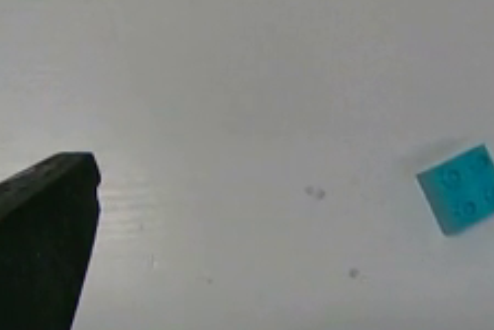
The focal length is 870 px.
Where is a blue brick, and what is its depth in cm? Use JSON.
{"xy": [464, 188], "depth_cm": 39.9}
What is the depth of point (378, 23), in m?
0.426
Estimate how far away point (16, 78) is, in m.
0.372
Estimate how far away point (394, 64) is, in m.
0.423
